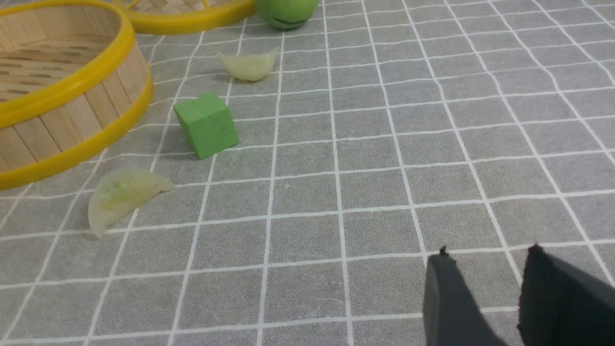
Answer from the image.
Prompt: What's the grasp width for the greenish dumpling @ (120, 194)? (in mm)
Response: 31

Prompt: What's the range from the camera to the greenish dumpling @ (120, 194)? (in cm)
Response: 30.8

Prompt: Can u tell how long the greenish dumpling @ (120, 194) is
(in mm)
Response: 53

